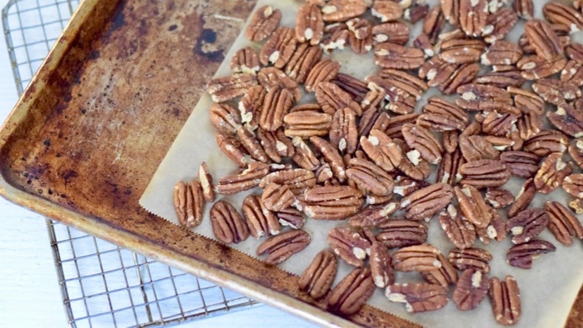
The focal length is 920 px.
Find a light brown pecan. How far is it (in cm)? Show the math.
Position in the image: (418, 296)
Edge pixels: (385, 292), (446, 299)
Size in the image = sqrt((446 - 385)^2 + (299 - 292)^2) = 61 px
Physical size ≈ 3.0 cm
Depth = focal length * physical size / size in the image = 920 * 3.0 / 61 = 45.2 cm
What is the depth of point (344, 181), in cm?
47.0
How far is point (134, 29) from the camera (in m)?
0.526
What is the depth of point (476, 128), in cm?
48.4
